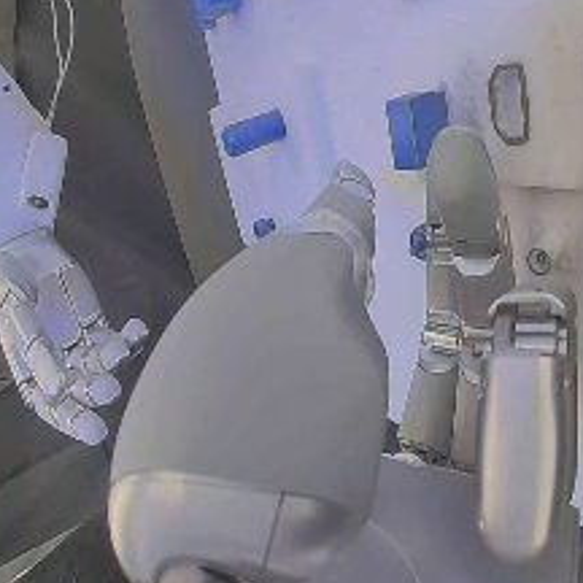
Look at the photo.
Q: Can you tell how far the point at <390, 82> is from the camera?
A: About 150 mm.
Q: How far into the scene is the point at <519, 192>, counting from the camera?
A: About 118 mm.
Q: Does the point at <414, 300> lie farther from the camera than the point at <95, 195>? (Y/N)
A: N
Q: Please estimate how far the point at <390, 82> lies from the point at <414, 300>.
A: Estimated: 98 mm.
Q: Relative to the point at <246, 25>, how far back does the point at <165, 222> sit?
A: Roughly 905 mm.
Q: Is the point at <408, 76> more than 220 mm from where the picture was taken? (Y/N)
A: N
